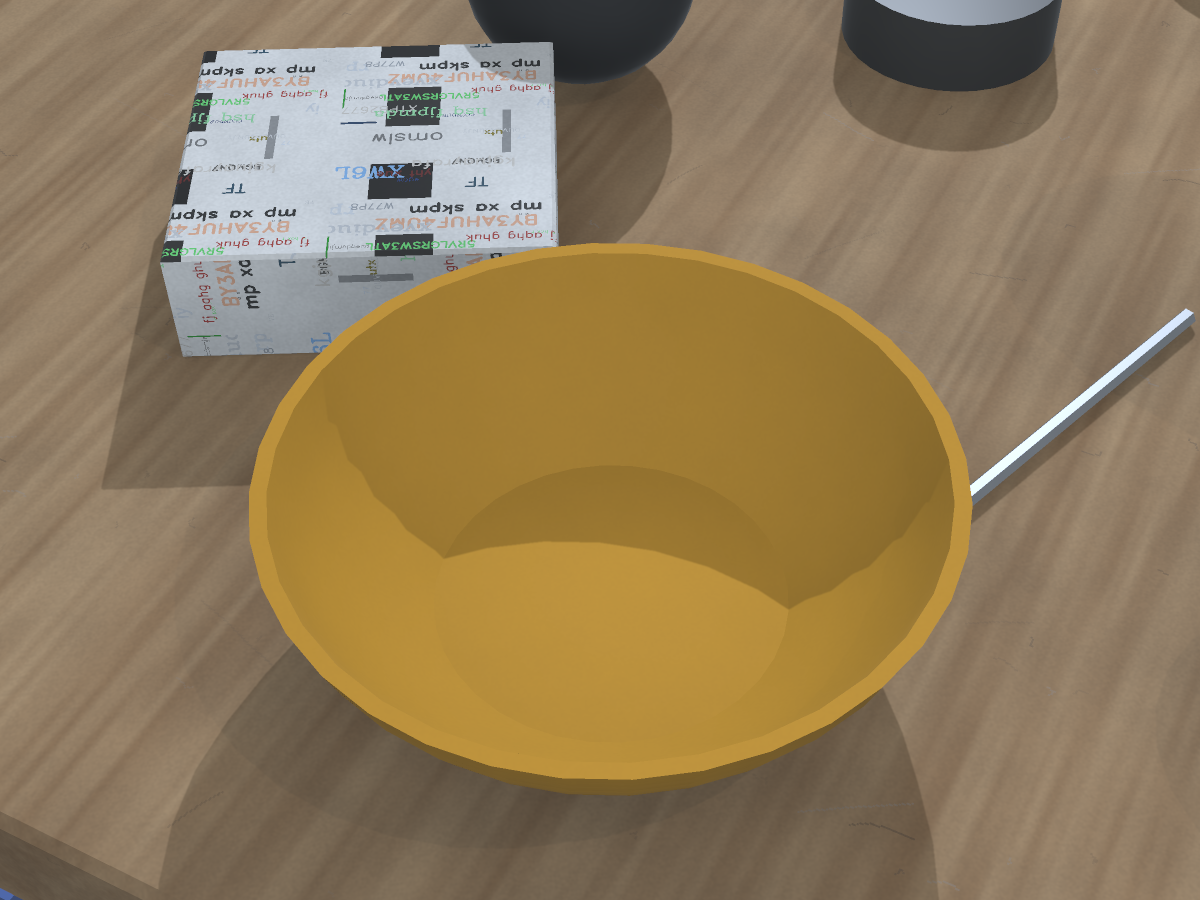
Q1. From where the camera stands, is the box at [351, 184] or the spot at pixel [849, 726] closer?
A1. The spot at pixel [849, 726], I think.

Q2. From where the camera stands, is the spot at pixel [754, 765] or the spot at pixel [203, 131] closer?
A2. The spot at pixel [754, 765], I think.

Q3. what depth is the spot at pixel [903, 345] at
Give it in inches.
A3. Maybe 15.4 in.

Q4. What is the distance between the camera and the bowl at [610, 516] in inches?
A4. That's 13.9 in.

